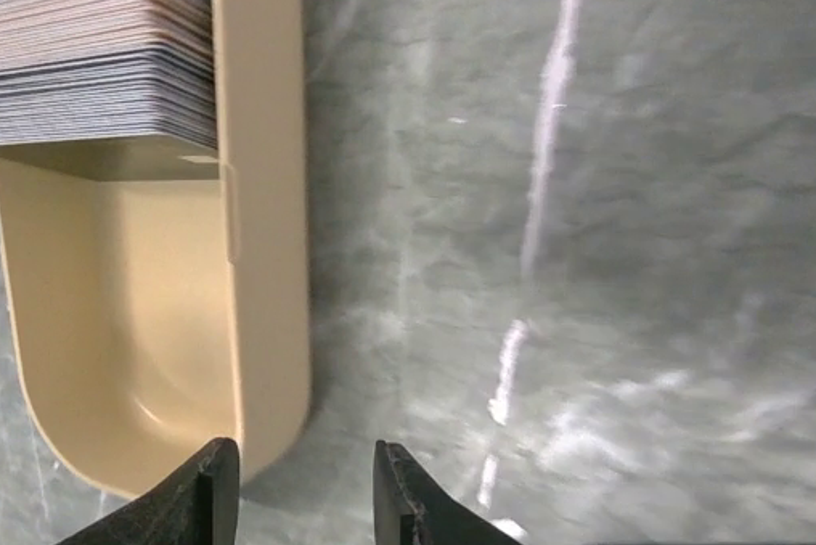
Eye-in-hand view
Is the beige tray located at (151, 233) within a radius of 210 mm around the gripper fingertips? Yes or no?
Answer:
yes
